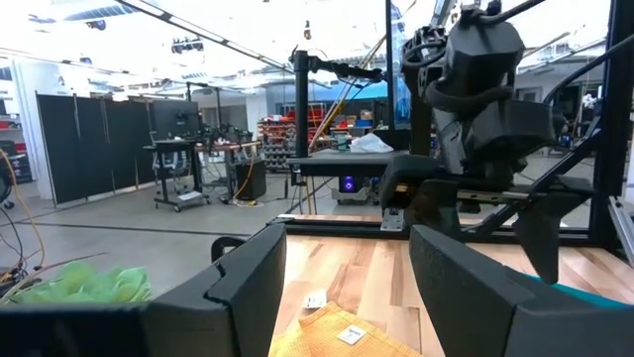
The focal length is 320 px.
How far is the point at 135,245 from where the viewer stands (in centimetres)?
301.0

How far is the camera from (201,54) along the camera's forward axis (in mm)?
5163

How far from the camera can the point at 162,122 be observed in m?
4.351

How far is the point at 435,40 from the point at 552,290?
317 millimetres

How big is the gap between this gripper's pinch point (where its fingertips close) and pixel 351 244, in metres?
0.629

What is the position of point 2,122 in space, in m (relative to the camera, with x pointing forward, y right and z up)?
(4.557, -4.550, 0.849)

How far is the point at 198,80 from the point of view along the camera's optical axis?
5.334 metres

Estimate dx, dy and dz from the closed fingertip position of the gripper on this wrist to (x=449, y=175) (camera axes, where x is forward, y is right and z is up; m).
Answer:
(0.166, 0.101, 0.025)

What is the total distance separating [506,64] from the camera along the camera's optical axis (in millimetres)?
247

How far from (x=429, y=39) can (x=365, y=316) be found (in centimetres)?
37.1

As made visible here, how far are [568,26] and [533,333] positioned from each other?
19.192ft

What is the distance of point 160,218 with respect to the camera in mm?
3743

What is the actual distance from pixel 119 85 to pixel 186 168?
2.078 metres

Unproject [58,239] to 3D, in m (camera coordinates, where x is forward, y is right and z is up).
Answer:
(3.295, -2.712, -0.599)

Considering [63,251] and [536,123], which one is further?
[63,251]

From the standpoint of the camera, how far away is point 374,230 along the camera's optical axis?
29.94 inches

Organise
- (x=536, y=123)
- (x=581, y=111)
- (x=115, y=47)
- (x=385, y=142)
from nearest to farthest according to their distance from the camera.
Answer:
(x=536, y=123) → (x=385, y=142) → (x=581, y=111) → (x=115, y=47)

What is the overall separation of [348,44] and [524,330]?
17.007ft

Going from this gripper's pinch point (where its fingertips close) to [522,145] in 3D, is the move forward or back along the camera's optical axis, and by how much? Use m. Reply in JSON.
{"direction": "forward", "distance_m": 0.145}

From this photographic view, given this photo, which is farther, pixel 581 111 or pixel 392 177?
pixel 581 111

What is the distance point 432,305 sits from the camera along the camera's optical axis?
8.9 centimetres

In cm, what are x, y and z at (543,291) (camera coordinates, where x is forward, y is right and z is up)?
(6.3, 4.4, -2.2)

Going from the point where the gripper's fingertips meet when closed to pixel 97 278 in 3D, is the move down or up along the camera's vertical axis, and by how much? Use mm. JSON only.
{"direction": "down", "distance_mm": 61}

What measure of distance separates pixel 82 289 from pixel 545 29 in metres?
5.770

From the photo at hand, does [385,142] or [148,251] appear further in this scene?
[148,251]

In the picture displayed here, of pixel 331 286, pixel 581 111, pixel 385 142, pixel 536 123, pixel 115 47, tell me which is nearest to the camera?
pixel 536 123

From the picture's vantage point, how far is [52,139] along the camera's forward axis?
4.185m
